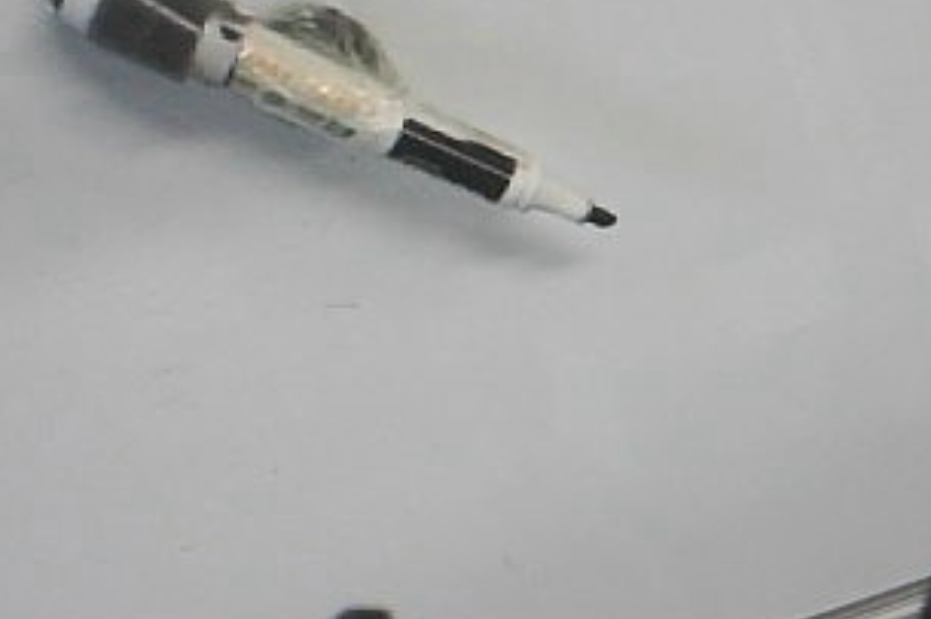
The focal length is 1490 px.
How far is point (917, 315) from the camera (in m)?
0.43
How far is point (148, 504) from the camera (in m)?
0.40
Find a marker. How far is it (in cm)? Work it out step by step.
Location: (306, 62)
Endpoints: (314, 130), (356, 22)
Apparent size = √((356 − 314)² + (130 − 22)²) = 116 px
Physical size ≈ 2.8 cm
Distance from the camera = focal length × physical size / apparent size = 1490 × 2.8 / 116 = 36.0 cm
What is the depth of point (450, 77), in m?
0.36
